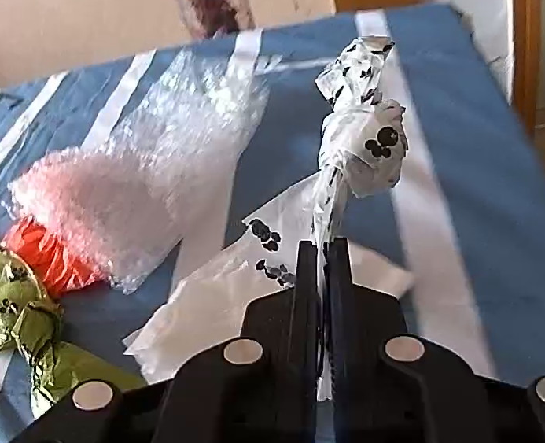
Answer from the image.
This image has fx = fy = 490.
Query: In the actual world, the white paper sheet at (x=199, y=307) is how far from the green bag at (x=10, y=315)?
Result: ~13.0 centimeters
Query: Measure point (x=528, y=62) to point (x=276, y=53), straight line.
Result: ~70.2 centimeters
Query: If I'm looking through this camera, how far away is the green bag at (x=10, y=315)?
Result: ~26.5 centimeters
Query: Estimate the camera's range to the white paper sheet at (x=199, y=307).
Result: ~23.4 centimeters
